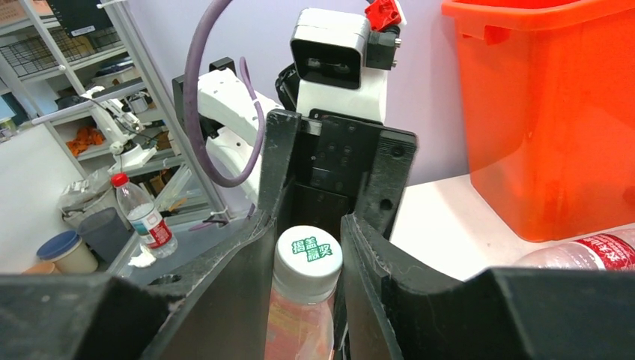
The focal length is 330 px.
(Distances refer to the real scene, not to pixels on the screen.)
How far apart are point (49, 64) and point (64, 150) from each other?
2.096 feet

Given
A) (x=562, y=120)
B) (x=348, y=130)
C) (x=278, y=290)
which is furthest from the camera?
(x=562, y=120)

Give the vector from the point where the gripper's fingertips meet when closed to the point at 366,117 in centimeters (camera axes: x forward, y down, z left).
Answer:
(5.8, -5.8, -3.6)

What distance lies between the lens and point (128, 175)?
1.32 m

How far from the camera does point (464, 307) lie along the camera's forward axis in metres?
0.04

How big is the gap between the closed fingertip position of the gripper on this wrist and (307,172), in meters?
0.06

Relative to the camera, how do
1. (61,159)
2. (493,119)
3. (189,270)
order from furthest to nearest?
(61,159), (493,119), (189,270)

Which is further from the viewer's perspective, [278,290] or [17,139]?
[17,139]

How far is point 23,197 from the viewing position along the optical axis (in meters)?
2.10

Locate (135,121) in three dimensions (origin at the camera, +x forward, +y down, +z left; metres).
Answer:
(1.228, -0.219, 0.682)

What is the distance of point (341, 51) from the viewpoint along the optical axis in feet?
0.59

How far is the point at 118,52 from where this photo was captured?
107.72 inches

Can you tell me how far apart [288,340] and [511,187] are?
53.3 cm

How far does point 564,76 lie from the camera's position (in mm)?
387

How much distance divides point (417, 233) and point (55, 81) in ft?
9.32

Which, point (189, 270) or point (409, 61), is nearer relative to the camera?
point (189, 270)

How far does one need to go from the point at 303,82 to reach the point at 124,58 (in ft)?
10.44

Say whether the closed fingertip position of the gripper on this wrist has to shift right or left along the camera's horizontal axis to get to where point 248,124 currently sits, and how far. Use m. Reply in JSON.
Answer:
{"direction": "left", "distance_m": 0.078}

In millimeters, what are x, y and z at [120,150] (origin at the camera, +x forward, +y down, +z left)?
(1313, -118, 791)

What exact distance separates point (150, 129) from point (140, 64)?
30.49 inches

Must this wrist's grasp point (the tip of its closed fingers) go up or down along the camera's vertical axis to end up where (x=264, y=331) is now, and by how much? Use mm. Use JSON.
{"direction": "down", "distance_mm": 35}

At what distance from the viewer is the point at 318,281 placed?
0.423 ft

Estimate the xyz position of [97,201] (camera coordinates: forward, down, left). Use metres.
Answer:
(2.319, 0.157, 1.567)

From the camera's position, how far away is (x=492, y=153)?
22.68 inches

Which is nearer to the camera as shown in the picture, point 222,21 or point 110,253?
point 222,21

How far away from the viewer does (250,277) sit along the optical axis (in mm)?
85

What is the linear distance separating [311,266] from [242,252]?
0.139ft
